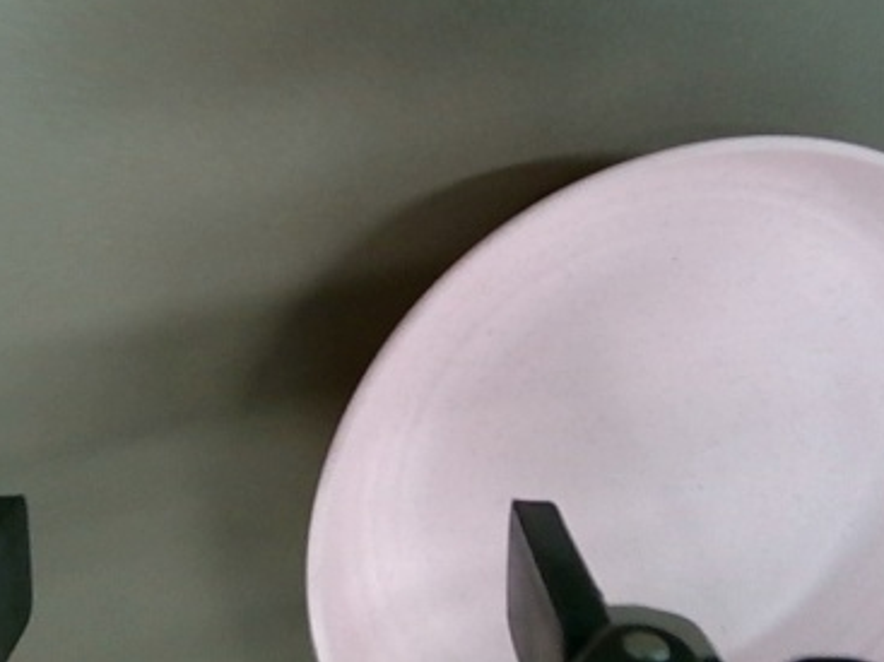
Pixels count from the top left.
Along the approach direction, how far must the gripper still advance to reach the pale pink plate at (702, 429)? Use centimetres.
8.2
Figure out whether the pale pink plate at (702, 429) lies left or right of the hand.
right
